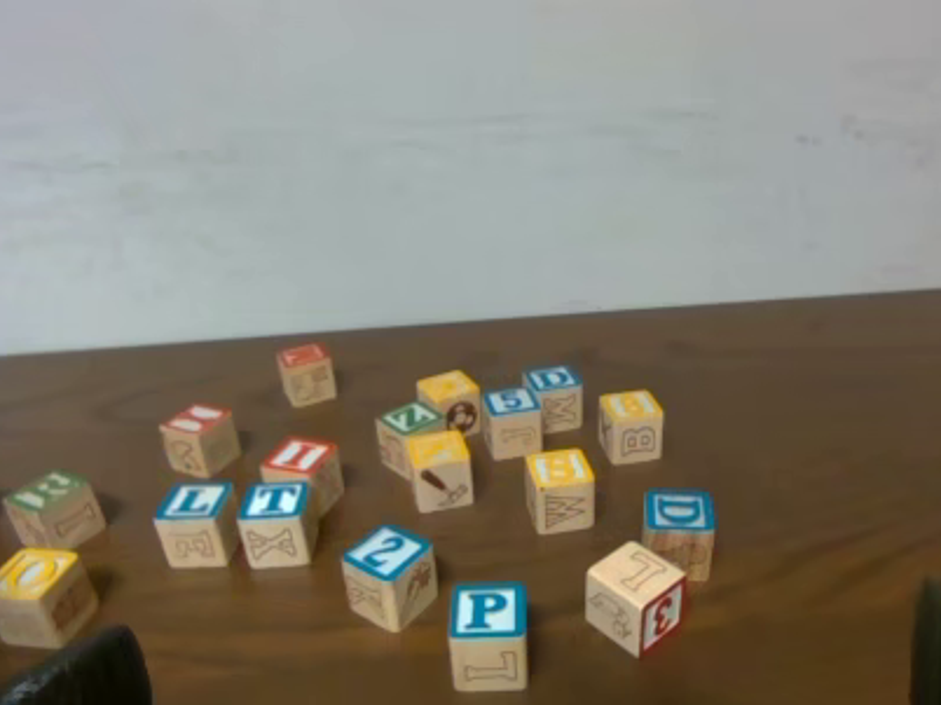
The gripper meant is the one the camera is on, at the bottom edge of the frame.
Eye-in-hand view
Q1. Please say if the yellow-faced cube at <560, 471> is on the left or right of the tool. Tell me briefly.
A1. The answer is right.

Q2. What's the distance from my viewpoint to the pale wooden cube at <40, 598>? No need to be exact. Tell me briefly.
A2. The depth is 31 cm.

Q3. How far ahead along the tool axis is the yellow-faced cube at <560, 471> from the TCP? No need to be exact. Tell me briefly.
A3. Something like 26 cm.

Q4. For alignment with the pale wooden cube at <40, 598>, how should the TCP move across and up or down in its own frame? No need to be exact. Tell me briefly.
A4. Shift 20 cm to the left and 13 cm down.

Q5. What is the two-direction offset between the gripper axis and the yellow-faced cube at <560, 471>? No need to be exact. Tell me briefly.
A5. Go 2 cm to the right and 11 cm down.

